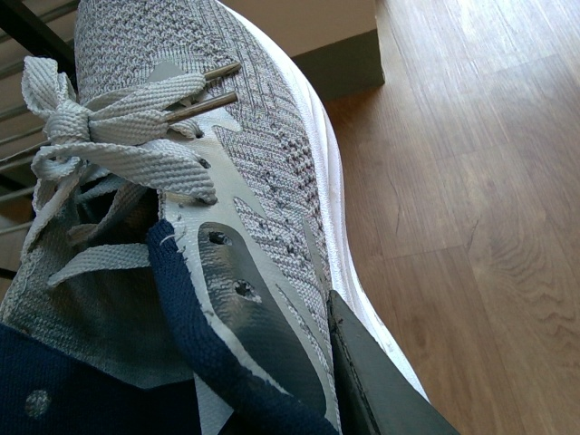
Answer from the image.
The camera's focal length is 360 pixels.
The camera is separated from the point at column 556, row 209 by 50.3 centimeters.
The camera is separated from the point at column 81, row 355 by 11.0 centimeters.
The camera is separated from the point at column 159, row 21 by 13.4 centimeters.
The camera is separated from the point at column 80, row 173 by 9.8 centimeters.
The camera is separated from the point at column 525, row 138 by 55.0 centimeters.
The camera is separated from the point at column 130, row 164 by 7.6 centimeters.
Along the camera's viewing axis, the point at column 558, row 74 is 57.1 centimeters out.
